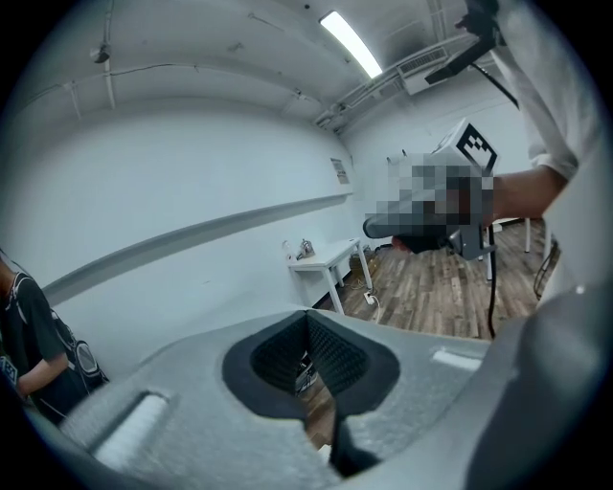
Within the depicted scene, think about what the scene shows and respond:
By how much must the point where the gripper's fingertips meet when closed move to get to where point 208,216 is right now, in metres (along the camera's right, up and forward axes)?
(-0.838, 0.271, 0.972)

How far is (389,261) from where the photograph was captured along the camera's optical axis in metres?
2.45

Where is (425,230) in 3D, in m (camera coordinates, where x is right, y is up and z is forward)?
(0.147, 0.015, 0.147)

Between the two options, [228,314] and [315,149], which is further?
[315,149]

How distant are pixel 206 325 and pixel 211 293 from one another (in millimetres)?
399

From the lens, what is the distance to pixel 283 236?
1723 mm

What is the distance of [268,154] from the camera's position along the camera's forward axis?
1.59 meters

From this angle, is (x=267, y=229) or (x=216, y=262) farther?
(x=267, y=229)

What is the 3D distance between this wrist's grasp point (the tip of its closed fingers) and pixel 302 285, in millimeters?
1750

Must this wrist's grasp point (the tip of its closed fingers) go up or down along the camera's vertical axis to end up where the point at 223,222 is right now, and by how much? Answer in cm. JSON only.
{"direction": "up", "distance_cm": 24.6}

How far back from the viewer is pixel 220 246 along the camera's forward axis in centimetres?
124.3

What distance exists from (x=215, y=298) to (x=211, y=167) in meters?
1.22

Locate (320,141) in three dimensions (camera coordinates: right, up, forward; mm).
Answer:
(271, 1921, 2403)

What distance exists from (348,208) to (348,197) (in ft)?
0.87

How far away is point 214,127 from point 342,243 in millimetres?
2032

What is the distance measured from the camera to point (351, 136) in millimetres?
2846

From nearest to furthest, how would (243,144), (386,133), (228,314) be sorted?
(228,314), (243,144), (386,133)

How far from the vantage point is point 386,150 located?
8.201ft

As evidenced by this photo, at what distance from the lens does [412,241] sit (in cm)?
17.8

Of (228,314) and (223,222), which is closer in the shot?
(228,314)

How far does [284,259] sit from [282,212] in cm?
58.4

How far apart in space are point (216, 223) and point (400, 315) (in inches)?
78.90

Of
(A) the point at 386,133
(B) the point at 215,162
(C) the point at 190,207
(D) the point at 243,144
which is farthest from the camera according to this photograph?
(A) the point at 386,133

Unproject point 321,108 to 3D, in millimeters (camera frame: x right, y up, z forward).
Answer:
(274, 2411, 2037)

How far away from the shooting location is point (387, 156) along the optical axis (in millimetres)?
2532

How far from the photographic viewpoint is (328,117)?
2.32m

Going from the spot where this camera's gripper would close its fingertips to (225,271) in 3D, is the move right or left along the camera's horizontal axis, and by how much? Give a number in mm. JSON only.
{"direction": "left", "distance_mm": 760}
